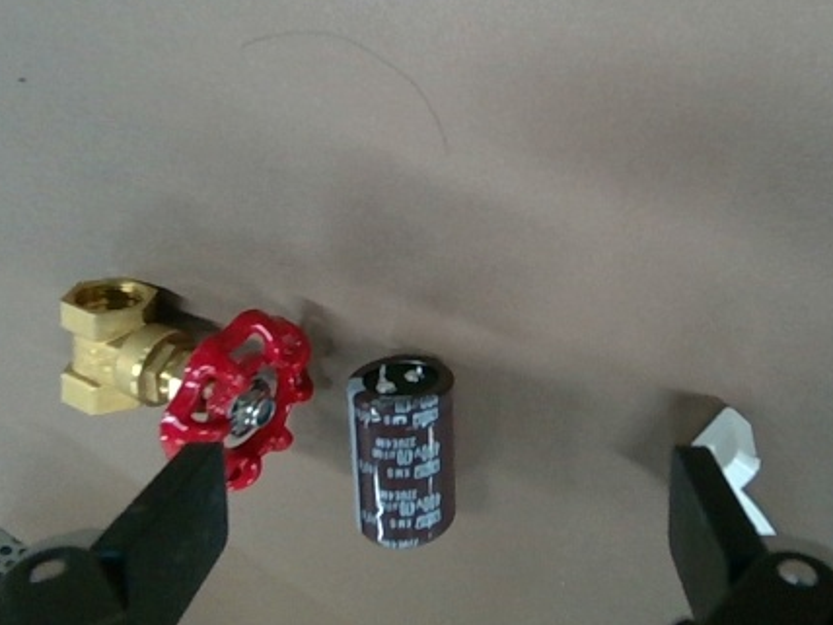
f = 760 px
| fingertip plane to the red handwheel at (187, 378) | 3 centimetres |
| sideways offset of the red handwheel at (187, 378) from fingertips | left: 7 centimetres |
